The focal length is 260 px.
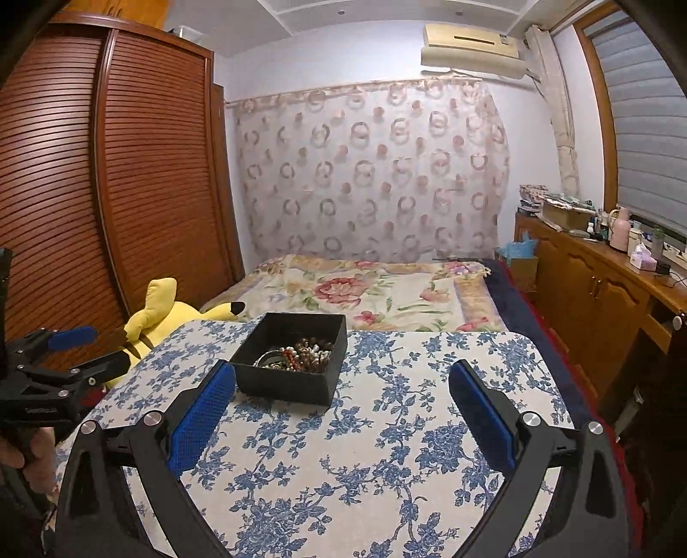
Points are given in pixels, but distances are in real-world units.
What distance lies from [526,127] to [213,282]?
2.581 metres

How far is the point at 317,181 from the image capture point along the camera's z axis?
6.734ft

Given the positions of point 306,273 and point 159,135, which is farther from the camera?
point 306,273

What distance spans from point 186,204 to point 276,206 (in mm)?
1205

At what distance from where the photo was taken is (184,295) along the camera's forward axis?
1.074 m

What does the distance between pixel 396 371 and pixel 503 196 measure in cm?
207.3

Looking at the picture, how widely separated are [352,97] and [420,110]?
0.545m

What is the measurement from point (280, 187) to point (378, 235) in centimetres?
94.1

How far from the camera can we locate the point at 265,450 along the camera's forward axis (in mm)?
242

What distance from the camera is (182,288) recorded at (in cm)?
105.9

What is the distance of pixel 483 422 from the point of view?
0.074 meters

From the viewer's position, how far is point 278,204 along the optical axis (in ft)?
7.165

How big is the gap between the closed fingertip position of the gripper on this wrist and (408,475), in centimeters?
17.2

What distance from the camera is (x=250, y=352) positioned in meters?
0.354

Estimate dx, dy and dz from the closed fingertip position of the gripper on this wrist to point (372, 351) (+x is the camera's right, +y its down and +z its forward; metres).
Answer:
(0.045, 0.056, 0.260)

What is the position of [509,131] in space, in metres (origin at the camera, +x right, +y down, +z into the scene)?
(1.361, -1.292, 1.548)

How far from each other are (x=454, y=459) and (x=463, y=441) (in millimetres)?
25

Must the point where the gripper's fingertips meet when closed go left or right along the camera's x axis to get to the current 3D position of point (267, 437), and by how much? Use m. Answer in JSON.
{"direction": "left", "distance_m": 0.086}

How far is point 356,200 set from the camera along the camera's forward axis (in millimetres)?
2064

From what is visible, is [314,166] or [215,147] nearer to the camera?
[215,147]

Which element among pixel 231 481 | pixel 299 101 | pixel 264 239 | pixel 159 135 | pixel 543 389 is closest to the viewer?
pixel 231 481

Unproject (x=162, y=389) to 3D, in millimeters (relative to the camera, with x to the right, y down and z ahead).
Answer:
(-281, 157, 323)

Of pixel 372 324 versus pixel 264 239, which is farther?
pixel 264 239

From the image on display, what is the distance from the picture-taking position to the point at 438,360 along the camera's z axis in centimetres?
35.2

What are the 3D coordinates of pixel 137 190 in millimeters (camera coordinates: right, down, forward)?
(-796, -387, 748)

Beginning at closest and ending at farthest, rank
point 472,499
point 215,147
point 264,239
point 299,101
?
1. point 472,499
2. point 215,147
3. point 299,101
4. point 264,239

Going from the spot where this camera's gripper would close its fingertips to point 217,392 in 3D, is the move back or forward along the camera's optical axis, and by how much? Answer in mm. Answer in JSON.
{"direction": "back", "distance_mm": 37}
